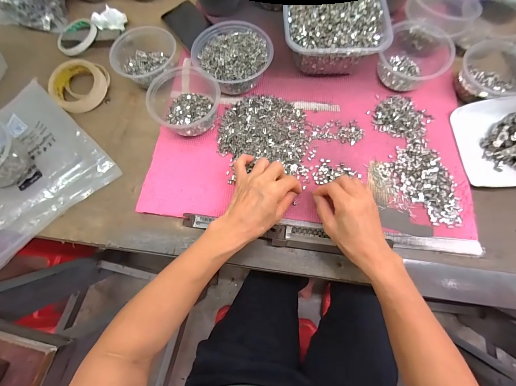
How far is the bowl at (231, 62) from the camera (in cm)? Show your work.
Opposite edges: (202, 31), (255, 85)
Real size ≈ 13.6 cm
Apparent size = √((255 − 202)² + (85 − 31)²) = 76 px
Focal length ≈ 250 px
Depth = focal length × real size / apparent size = 250 × 13.6 / 76 = 44.7 cm
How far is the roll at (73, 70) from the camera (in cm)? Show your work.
Opposite edges: (47, 86), (109, 86)
Real size ≈ 11.7 cm
Apparent size = 109 − 47 = 62 px
Depth = focal length × real size / apparent size = 250 × 11.7 / 62 = 47.2 cm
